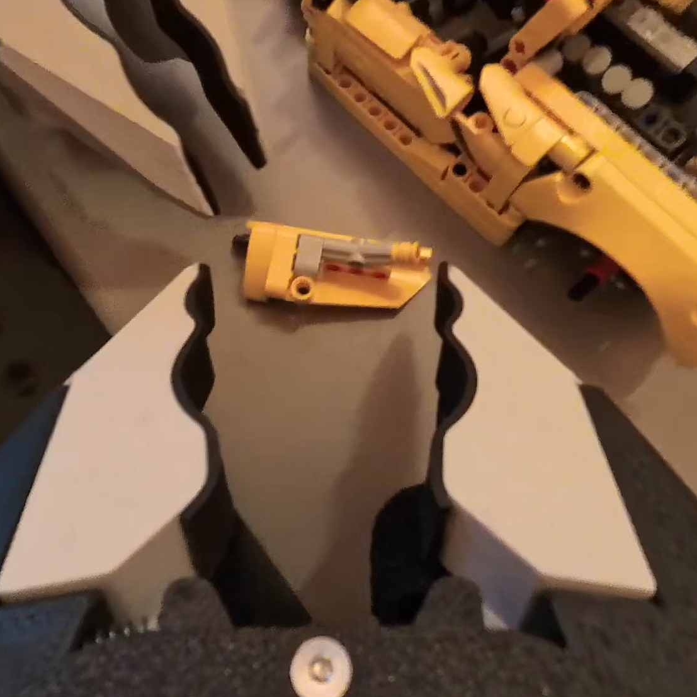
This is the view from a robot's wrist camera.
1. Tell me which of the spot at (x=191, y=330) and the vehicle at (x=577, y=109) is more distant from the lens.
Between the spot at (x=191, y=330) and the vehicle at (x=577, y=109), the object deeper in the scene is the vehicle at (x=577, y=109).
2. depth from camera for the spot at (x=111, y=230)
The estimated depth of the spot at (x=111, y=230) from the camera is 0.175 metres.
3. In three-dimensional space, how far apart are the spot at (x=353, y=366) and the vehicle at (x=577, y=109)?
The segment joining the spot at (x=353, y=366) and the vehicle at (x=577, y=109) has a length of 0.100 metres.
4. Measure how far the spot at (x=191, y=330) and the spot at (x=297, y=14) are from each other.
Going straight from the spot at (x=191, y=330) to the spot at (x=297, y=14) covers 0.164 metres.
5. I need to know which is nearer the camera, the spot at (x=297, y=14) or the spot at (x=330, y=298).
Between the spot at (x=297, y=14) and the spot at (x=330, y=298), the one more in the foreground is the spot at (x=330, y=298).
